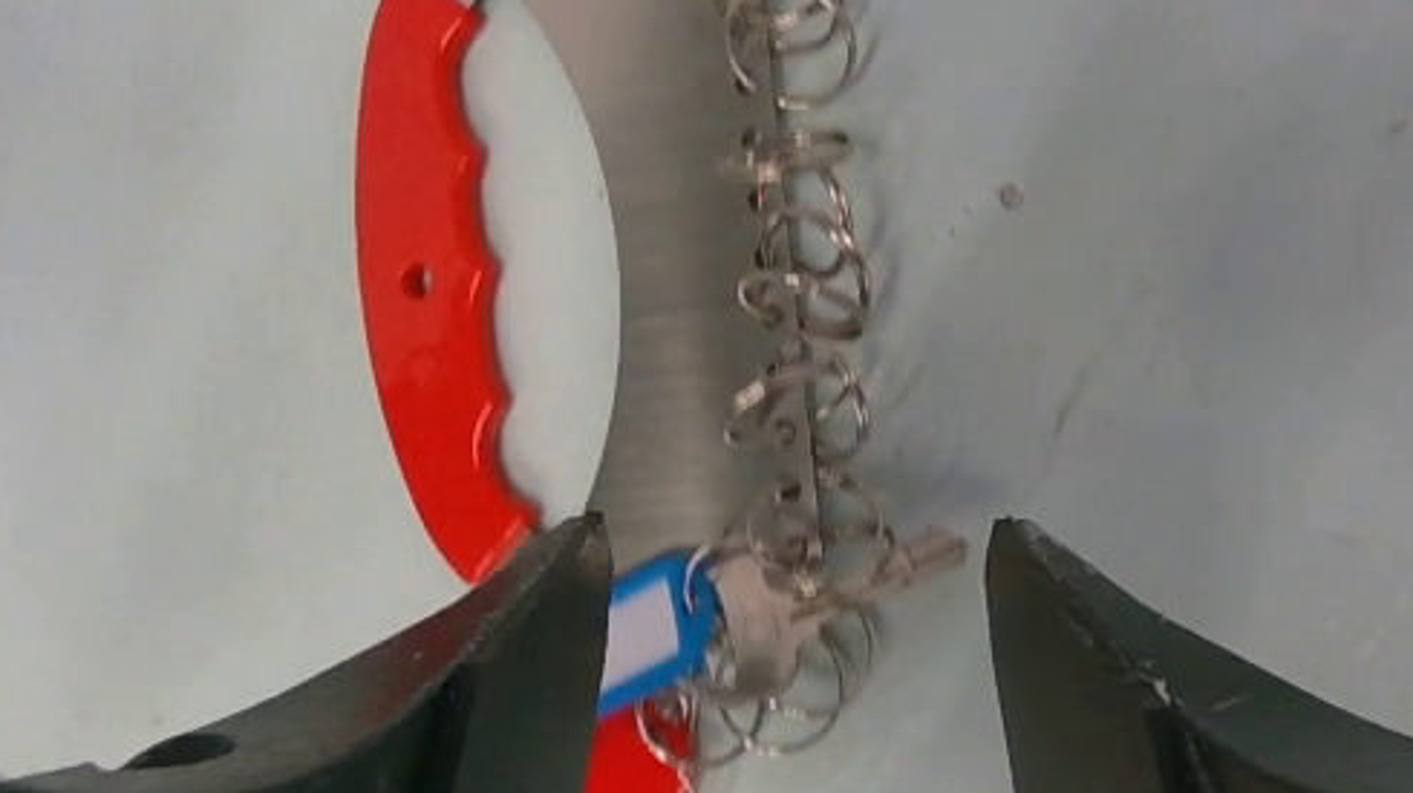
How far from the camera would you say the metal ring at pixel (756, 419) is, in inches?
7.8

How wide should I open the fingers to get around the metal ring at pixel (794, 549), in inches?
0.5

